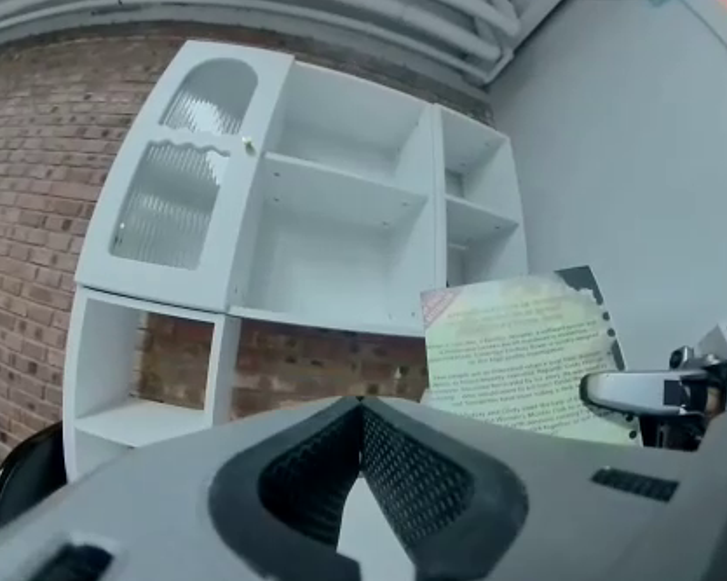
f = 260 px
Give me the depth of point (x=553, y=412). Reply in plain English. That's 17.3 centimeters.
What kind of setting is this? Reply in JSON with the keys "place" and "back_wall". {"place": "indoors", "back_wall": "brick"}
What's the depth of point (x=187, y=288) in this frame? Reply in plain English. Its depth is about 38.4 centimeters.
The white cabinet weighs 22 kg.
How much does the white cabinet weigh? The white cabinet weighs 22 kg.
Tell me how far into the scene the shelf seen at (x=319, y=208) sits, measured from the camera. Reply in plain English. Close to 67.4 centimeters.
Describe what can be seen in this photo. A white cabinet with open compartments and a ribbed glass door stands against a brick wall, next to a plain pale wall. In front of it, a gripper on the right holds a printed sheet or booklet with a yellowish-green page. The dark-edged jaws of another gripper fill the bottom of the view.
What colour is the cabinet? The cabinet is white.
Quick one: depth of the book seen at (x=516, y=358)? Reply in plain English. It's 19.9 centimeters away.
